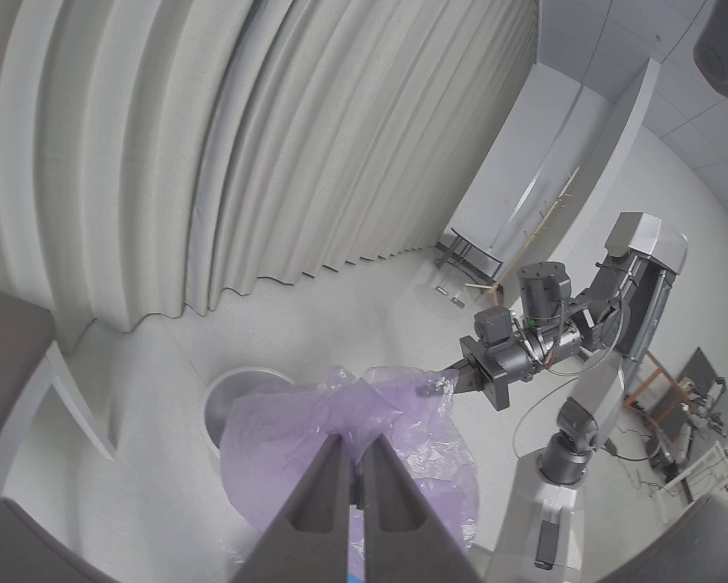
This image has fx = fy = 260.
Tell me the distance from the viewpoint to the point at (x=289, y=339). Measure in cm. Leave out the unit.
95.9
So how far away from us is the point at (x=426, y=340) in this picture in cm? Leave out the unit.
142.7
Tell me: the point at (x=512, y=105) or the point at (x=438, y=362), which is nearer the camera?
point at (x=438, y=362)
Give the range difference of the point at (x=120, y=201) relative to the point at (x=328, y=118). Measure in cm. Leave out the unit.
-41.3
